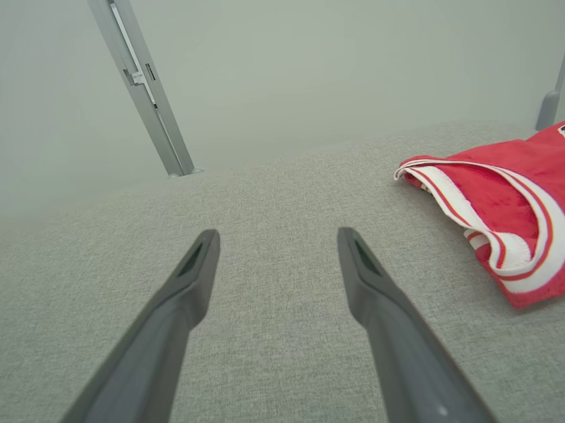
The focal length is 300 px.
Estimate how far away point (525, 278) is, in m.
0.157
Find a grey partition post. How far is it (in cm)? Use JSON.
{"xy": [160, 132], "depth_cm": 72.2}
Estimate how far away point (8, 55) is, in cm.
60.9
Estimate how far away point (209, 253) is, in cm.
9.5
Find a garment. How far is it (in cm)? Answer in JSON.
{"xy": [545, 195], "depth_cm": 20.1}
